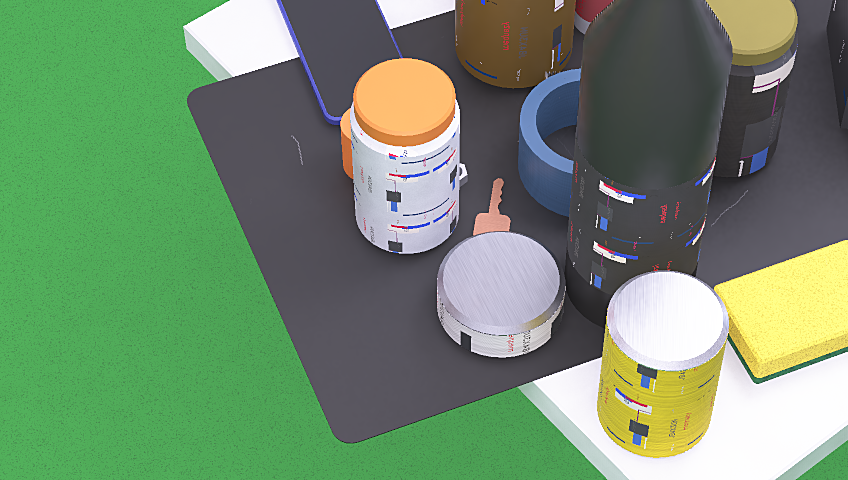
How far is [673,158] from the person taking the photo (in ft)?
3.953

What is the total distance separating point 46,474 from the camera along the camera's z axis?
2020 millimetres

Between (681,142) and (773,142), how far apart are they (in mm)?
240

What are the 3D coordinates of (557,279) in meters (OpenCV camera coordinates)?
(0.088, 0.026, 1.335)

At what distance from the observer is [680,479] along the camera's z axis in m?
1.284

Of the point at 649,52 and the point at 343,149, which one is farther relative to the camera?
the point at 343,149

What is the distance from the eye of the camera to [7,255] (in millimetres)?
2184

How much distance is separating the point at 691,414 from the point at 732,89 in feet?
0.762

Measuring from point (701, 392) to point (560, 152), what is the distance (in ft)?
0.879

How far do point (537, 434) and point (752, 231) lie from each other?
0.683 metres

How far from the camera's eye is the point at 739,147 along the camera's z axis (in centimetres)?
139.6

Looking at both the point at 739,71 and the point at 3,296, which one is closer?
the point at 739,71

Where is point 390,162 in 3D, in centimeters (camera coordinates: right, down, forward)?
(-2.2, -5.0, 130.8)

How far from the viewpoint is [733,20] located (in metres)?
1.340

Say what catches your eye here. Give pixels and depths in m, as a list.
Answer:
- key (493, 215): 1.407 m

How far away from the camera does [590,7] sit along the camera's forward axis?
1488mm

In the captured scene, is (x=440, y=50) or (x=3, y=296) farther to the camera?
(x=3, y=296)

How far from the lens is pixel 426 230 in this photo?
1368 mm
